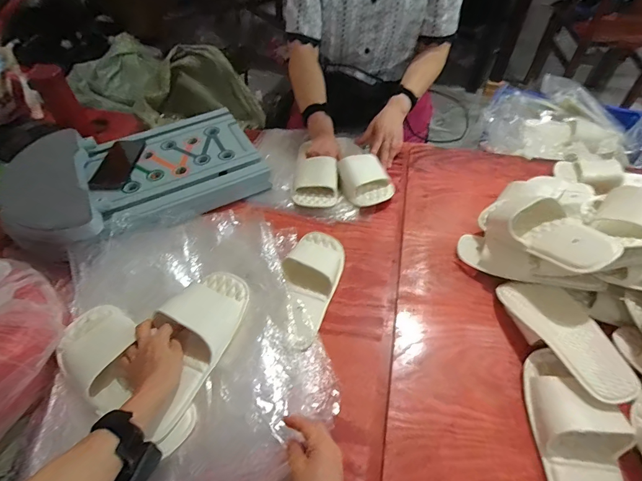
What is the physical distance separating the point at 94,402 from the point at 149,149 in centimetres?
53.9

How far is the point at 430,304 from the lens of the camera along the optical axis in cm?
64.0

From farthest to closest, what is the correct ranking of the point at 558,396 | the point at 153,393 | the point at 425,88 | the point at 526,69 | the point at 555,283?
the point at 526,69 > the point at 425,88 > the point at 555,283 > the point at 558,396 > the point at 153,393

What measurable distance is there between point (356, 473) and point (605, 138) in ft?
3.406

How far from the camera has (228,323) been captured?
57.3cm

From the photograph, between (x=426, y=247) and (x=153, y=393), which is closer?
(x=153, y=393)

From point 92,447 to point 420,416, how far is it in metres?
0.406

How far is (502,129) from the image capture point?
3.092 ft

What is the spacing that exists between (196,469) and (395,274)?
1.419 feet

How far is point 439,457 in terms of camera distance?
48.6cm

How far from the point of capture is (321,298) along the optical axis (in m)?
0.634

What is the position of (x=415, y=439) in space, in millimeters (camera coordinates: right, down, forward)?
(128, 272, 502)

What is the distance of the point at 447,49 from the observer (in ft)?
2.934

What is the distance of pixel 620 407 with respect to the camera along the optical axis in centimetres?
49.1

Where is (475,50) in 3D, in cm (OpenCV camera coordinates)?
(81.1, -100.0, 191.7)

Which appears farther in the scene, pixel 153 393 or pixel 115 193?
pixel 115 193

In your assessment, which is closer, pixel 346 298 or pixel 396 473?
pixel 396 473

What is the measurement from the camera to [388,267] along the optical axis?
0.691m

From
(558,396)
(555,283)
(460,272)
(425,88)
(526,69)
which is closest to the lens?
(558,396)

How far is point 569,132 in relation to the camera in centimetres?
100.3

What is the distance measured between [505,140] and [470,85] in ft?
4.070

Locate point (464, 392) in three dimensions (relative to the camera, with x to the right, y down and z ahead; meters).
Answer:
(0.206, 0.219, 0.531)

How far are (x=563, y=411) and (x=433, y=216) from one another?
1.325 feet
